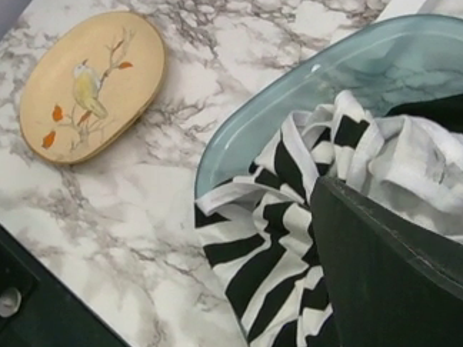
Question: Determine whether the fabric at pixel <402, 159> is within 30 centimeters of the end-effector fingertips.
Answer: Yes.

Question: Should the end effector go left or right so it's aligned with the teal bin at pixel <405, 59>?
Answer: Right.

Question: would 34 centimeters of forward travel leave the gripper short of the teal bin at pixel <405, 59>
Answer: No.

